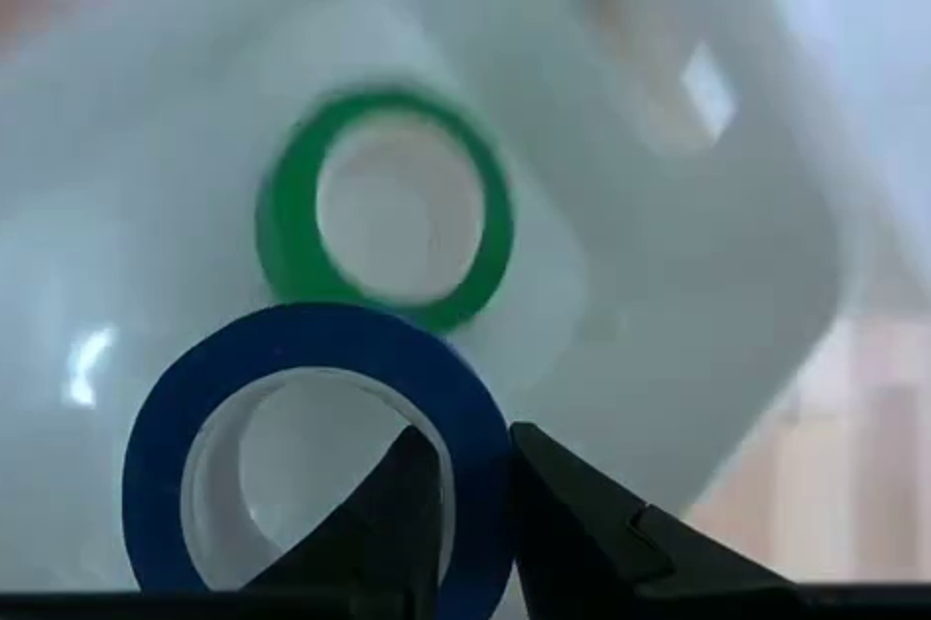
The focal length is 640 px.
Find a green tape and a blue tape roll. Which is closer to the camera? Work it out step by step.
Green tape: at (294, 217), depth ≈ 15.3 cm
Blue tape roll: at (315, 335), depth ≈ 9.7 cm
Depths: 9.7 < 15.3
Answer: blue tape roll
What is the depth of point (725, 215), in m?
0.16
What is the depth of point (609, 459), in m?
0.21
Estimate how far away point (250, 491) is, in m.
0.16
